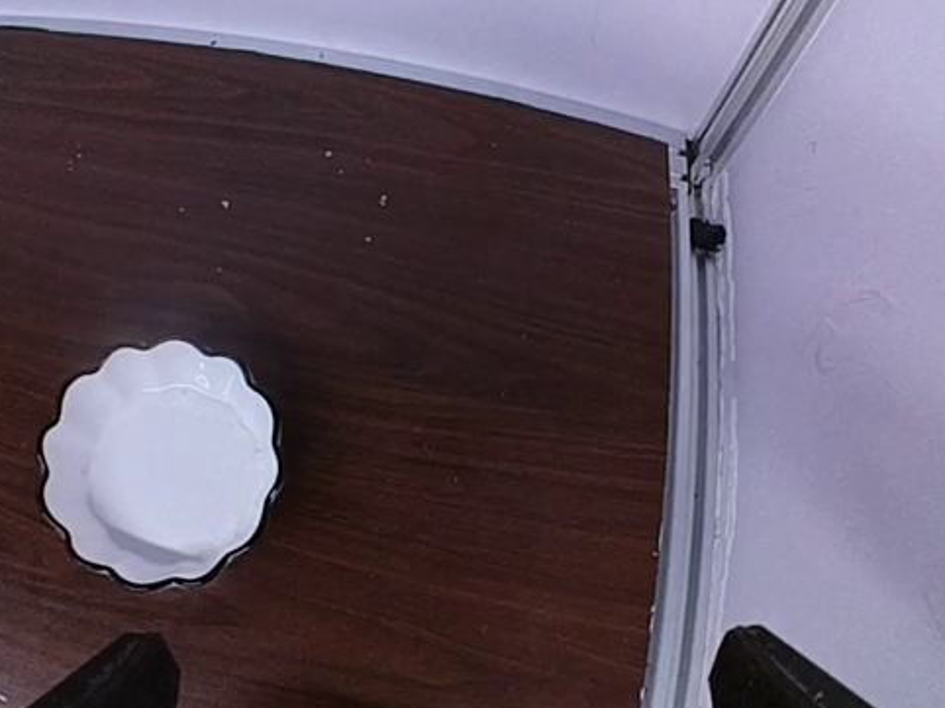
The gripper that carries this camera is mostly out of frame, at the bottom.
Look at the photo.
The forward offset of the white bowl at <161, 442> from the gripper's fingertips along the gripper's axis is twenty-four centimetres.
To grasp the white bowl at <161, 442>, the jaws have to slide left.
